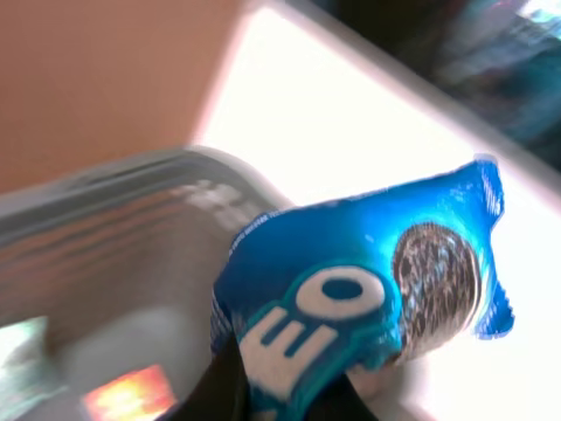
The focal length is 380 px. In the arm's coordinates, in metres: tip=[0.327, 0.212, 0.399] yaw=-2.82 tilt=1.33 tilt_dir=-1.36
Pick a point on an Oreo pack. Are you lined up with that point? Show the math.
Oreo pack: pixel (355, 282)
Where the gripper would land if lowered straight down: (265, 345)
Offset right in the image ≈ 0.008 m
Offset up in the image ≈ 0.001 m
Image right, in the arm's axes = (cos(yaw), sin(yaw)) = (cos(-2.82), sin(-2.82)) = (-0.949, -0.316)
Image up, in the arm's axes = (-sin(yaw), cos(yaw)) = (0.316, -0.949)
Move = offset right × image right + offset up × image up = 0.008 × (-0.949, -0.316) + 0.001 × (0.316, -0.949) = (-0.007, -0.003) m
Target = tip + move = (0.327, 0.212) + (-0.007, -0.003) = (0.320, 0.209) m
Length of the move = √((-0.007)² + (-0.003)²) = 0.008 m
Lined up (within 0.02 m)? 0.008 < 0.02, so yes
